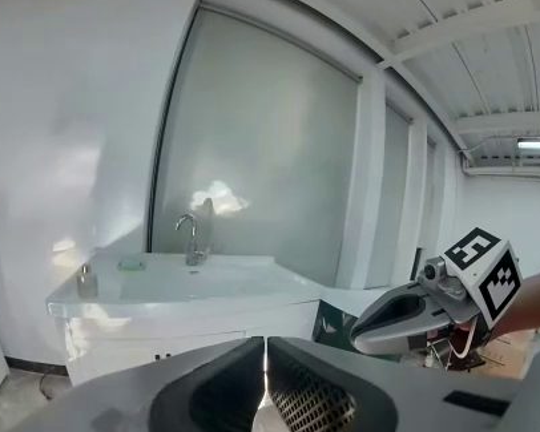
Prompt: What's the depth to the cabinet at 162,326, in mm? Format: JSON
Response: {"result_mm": 522}

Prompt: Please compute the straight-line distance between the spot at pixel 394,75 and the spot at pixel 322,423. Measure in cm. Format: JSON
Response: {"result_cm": 276.3}

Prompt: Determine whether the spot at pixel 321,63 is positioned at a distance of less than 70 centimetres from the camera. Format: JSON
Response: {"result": false}

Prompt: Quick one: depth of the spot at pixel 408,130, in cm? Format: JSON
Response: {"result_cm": 225.7}

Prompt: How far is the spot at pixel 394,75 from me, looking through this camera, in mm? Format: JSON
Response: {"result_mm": 1819}

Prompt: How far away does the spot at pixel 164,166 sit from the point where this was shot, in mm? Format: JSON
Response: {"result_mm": 1052}

